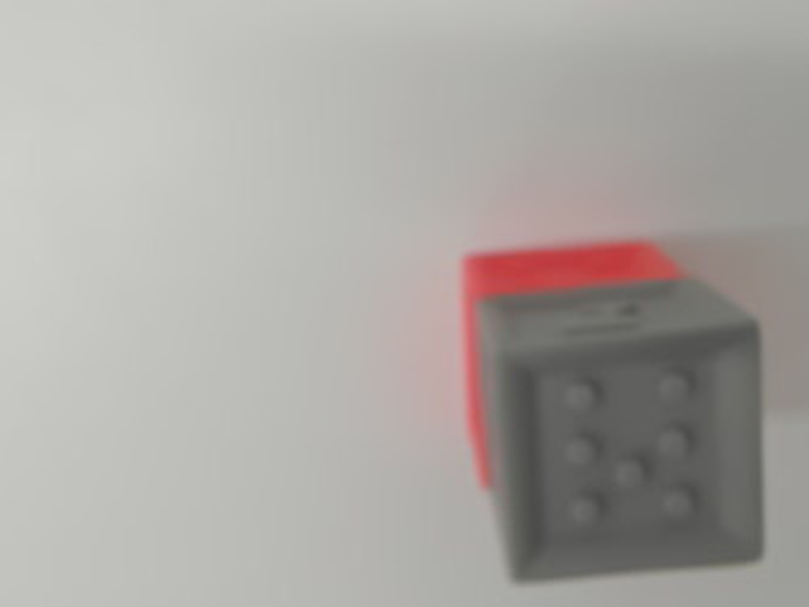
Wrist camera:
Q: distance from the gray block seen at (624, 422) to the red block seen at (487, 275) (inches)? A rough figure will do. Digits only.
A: 3
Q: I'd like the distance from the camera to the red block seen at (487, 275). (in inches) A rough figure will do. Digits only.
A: 13
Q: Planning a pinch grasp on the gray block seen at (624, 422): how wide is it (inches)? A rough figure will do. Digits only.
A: 2
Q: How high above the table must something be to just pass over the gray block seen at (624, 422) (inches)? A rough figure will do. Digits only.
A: 4
